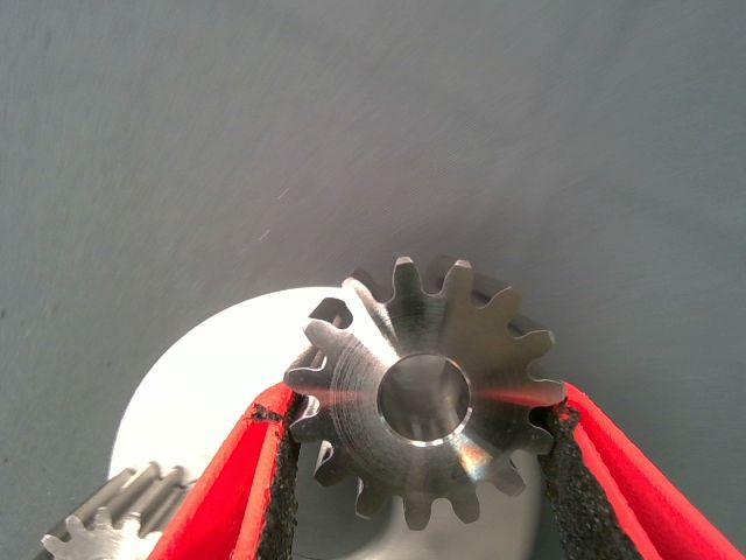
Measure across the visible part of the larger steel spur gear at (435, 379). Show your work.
Physical size ≈ 4.2 cm
Edge pixels: (356, 475), (512, 289)
Size in pixels = √((512 − 356)² + (475 − 289)²) = 243 px
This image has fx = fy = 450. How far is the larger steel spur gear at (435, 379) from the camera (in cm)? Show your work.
Distance = focal length × physical size / size in pixels = 450 × 4.2 / 243 = 7.8 cm
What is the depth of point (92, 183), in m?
0.139
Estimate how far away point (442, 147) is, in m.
0.150
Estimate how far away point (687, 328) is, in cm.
15.2
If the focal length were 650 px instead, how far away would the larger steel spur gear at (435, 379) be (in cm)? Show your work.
Distance = focal length × physical size / size in pixels = 650 × 4.2 / 243 = 11.2 cm
